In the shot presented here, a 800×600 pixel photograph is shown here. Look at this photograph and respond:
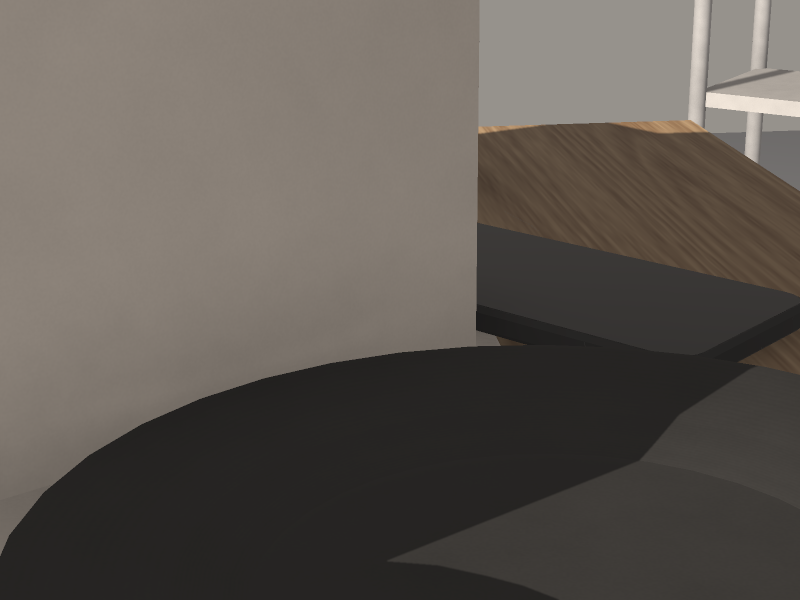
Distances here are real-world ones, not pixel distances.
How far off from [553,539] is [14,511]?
0.121 meters

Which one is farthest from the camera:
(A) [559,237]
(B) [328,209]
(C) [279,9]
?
(A) [559,237]

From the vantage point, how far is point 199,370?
1.191 ft

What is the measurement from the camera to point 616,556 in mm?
301

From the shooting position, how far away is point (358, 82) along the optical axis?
0.372 metres

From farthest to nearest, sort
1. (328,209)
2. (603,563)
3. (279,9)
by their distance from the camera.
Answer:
(328,209), (279,9), (603,563)

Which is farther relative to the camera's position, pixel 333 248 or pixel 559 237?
pixel 559 237

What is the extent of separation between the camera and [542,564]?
29.8cm

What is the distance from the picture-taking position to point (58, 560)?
283 millimetres

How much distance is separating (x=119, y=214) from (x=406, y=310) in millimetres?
95

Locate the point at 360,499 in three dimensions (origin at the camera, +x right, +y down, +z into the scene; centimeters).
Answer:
(-0.9, 4.4, 32.7)

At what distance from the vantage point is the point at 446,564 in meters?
0.299

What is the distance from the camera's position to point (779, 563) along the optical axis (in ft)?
0.978

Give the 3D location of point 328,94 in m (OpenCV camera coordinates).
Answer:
(-0.018, -0.051, 0.367)

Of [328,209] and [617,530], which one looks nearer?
[617,530]

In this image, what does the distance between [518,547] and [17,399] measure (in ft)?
0.387

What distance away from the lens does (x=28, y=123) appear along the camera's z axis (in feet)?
1.044

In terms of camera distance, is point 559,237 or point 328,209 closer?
point 328,209

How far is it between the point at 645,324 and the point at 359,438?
0.113 metres

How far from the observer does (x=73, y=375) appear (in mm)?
341

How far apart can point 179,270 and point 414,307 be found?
7.7 cm

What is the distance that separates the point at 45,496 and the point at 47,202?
0.215ft

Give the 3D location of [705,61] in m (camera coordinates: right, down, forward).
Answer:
(0.342, -0.267, 1.649)
